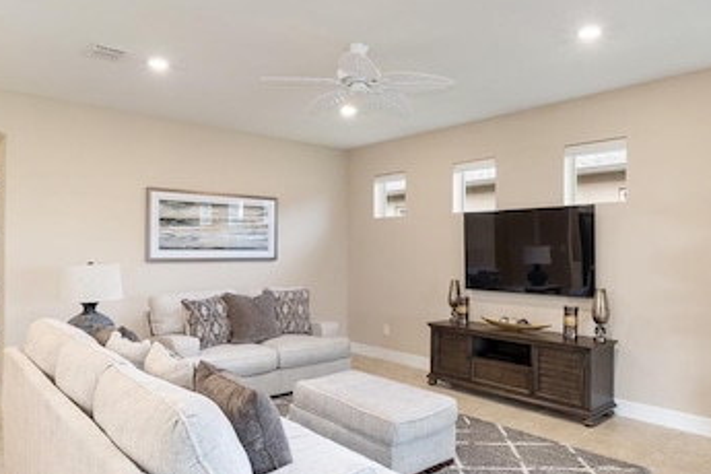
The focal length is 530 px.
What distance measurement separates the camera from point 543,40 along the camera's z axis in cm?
326

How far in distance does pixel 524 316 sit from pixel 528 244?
0.69m

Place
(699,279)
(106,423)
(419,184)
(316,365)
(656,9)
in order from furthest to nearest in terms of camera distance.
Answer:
(419,184), (316,365), (699,279), (656,9), (106,423)

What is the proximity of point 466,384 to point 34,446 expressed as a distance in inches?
136

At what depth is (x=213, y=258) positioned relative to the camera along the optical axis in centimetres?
579

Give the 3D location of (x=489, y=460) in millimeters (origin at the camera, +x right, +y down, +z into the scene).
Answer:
(868, 1427, 3239)

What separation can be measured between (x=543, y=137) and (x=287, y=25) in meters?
2.63

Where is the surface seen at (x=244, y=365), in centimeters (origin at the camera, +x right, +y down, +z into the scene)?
(-91, 109, 449)

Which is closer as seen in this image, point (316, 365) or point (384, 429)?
point (384, 429)

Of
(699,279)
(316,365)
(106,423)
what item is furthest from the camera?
(316,365)

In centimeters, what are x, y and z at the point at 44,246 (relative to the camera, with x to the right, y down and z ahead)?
(-265, 9, 478)

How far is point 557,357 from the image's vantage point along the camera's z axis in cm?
402

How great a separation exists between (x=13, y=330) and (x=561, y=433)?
4.47m

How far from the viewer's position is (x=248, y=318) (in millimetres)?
5026

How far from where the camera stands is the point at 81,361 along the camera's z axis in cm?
220

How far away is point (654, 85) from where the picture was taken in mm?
3926

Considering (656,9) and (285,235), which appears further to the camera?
(285,235)

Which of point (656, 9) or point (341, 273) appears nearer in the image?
point (656, 9)

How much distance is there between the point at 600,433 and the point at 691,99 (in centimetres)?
256

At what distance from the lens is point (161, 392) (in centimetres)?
165

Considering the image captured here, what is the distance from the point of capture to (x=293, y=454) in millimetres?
2027

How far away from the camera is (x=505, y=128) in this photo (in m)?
5.02

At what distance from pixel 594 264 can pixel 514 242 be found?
0.77 metres
